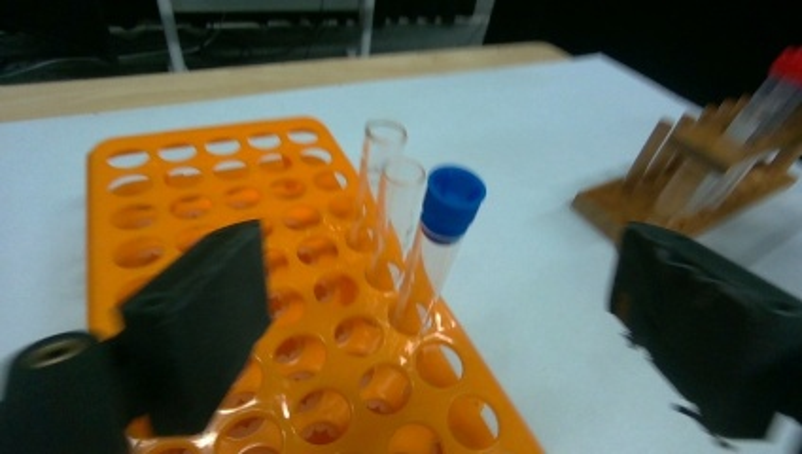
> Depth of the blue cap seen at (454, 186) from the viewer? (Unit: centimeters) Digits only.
11.4
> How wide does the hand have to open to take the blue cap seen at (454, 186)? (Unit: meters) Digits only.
0.015
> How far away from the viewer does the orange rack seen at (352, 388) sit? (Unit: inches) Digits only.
5.4
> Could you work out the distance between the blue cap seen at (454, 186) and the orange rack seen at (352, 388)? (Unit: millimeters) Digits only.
77
